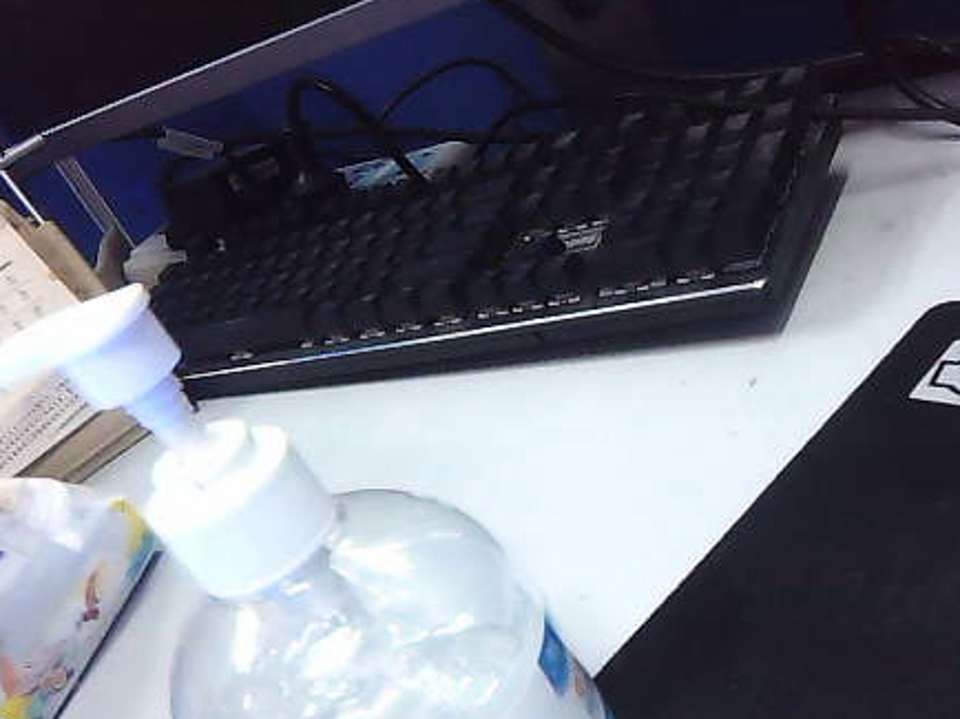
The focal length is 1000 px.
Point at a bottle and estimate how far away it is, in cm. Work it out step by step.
Position in the image: (388, 709)
Endpoints: (173, 707), (461, 513)
Size in the image = √((461 − 173)² + (707 − 513)²) = 347 px
Physical size ≈ 7.2 cm
Distance from the camera = focal length × physical size / size in the image = 1000 × 7.2 / 347 = 20.7 cm
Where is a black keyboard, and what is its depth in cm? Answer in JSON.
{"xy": [662, 222], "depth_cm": 40.4}
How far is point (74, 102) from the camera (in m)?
0.53
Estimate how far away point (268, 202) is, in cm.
66.8
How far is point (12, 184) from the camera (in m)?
0.53
